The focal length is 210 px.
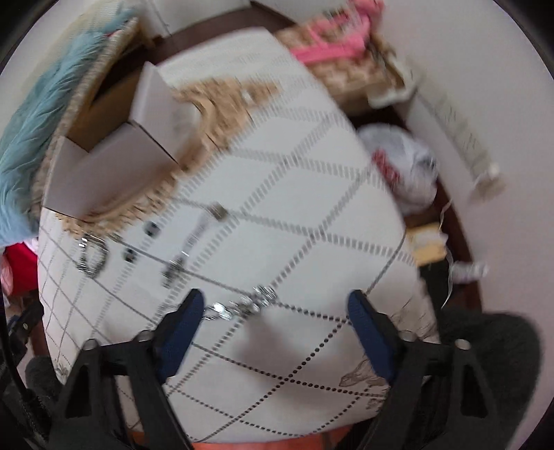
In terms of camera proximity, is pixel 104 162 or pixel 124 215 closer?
pixel 104 162

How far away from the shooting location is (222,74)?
219mm

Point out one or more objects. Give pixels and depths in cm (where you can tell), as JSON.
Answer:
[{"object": "table", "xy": [311, 242], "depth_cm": 15.7}, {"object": "box", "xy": [114, 162], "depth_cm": 15.1}, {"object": "white plastic bag", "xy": [405, 166], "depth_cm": 42.8}, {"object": "silver necklace", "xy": [242, 304]}]

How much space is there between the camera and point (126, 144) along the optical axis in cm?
13.8

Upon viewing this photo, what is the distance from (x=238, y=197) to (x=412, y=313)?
0.17 meters

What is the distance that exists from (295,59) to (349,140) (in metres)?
0.16

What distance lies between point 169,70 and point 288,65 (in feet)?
0.71

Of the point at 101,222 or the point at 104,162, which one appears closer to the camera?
the point at 104,162

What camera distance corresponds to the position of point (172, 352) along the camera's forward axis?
7.0 centimetres

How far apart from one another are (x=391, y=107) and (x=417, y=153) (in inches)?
11.85

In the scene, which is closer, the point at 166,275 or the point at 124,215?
the point at 166,275

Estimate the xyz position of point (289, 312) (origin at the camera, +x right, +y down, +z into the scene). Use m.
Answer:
(0.011, 0.056, 0.148)

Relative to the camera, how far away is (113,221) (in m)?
0.19

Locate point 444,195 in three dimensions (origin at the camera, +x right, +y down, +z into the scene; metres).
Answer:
(0.528, -0.125, 0.505)

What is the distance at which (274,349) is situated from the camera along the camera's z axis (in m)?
0.14

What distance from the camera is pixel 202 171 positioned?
18.5 centimetres

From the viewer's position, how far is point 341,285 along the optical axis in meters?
0.15

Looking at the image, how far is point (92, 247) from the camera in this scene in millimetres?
190
